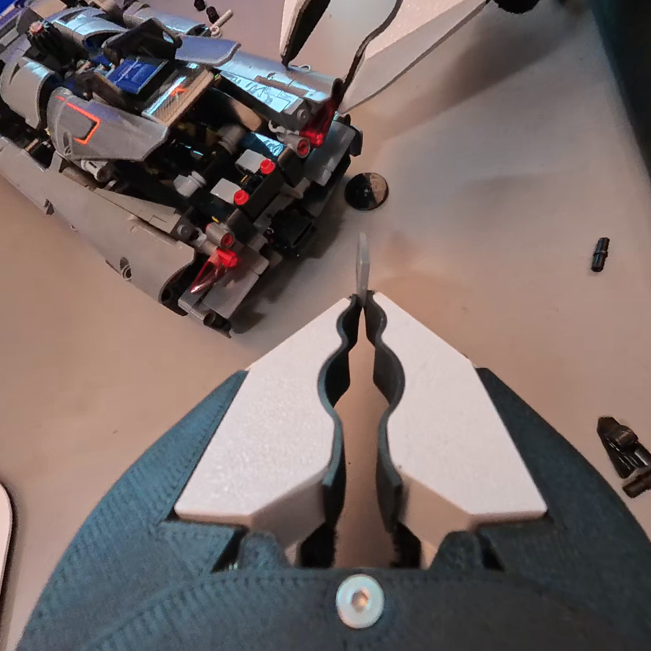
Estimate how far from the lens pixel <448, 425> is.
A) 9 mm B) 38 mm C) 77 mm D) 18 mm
C
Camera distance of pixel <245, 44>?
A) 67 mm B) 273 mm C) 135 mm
B
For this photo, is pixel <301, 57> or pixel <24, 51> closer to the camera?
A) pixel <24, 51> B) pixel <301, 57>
A
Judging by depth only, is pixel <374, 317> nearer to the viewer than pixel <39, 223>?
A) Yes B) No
A
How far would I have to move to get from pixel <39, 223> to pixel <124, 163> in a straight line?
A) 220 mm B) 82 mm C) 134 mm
C
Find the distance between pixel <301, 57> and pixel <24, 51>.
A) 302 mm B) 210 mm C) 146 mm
C
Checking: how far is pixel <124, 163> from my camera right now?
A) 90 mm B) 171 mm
B
